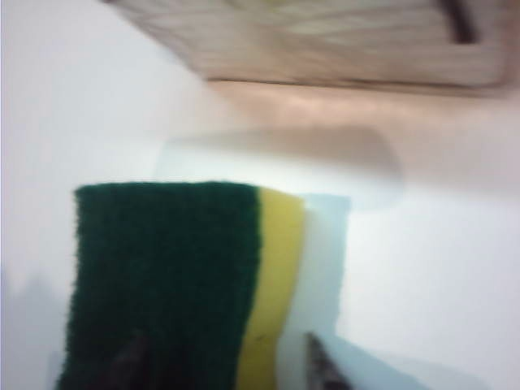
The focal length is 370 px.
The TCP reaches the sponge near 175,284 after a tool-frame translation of 15mm to the left, 11mm up and 7mm forward.
